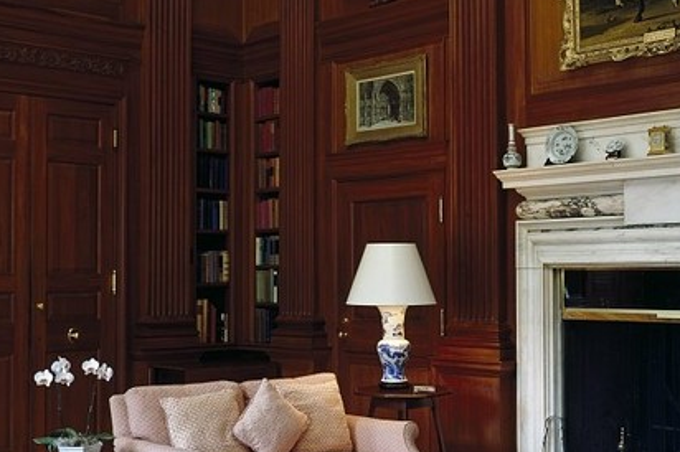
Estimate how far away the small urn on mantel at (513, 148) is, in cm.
644.1
